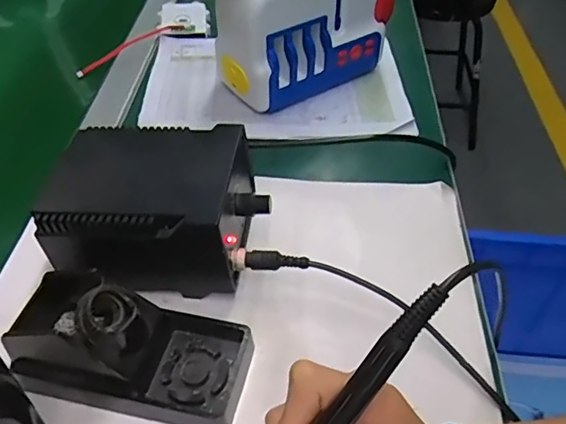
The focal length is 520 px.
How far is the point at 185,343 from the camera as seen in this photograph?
0.379 meters

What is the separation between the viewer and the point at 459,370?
36.7cm

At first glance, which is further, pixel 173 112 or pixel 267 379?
pixel 173 112

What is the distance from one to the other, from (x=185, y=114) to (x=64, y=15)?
0.492 m

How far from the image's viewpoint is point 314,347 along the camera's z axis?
1.259 ft

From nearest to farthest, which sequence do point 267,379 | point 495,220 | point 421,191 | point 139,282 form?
point 267,379 → point 139,282 → point 421,191 → point 495,220

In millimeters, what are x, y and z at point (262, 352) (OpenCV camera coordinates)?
(-16, 104, 384)

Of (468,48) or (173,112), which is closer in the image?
(173,112)

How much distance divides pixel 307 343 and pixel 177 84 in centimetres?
35.3

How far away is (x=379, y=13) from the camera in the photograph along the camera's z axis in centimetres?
58.4

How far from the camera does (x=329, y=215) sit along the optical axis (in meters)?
0.513

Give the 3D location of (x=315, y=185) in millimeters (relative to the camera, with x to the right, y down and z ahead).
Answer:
(32, -26, 514)

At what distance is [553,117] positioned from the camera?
162.2cm

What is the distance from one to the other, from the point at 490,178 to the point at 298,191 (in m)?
1.327

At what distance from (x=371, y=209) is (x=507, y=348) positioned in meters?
0.501

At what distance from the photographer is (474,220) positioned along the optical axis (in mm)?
1758

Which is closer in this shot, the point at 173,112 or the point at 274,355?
the point at 274,355

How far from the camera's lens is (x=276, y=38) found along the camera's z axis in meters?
0.525

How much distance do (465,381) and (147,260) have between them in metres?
0.245

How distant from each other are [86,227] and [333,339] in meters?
0.196

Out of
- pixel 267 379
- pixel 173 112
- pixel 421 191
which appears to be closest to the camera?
pixel 267 379

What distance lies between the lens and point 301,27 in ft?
1.759

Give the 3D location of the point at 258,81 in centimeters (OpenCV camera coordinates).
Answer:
(-2.5, -13.6, 54.6)
